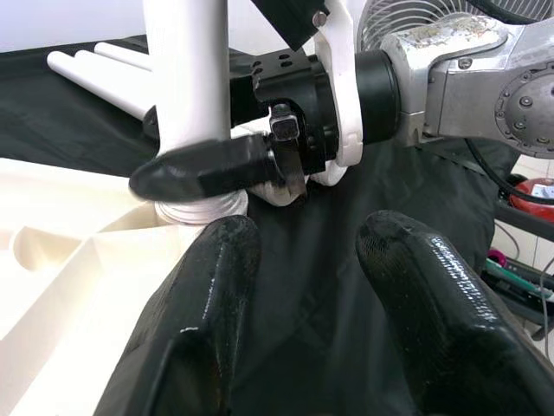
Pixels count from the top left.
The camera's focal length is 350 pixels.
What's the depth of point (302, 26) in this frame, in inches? 5.5 in from the camera.
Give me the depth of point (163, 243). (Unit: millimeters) Close to 199 mm.
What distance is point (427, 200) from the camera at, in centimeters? It's roughly 32.6 cm from the lens.
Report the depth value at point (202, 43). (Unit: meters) 0.160 m.
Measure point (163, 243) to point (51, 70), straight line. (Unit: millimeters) Roughly 455 mm.
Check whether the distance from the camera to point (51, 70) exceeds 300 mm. Yes.
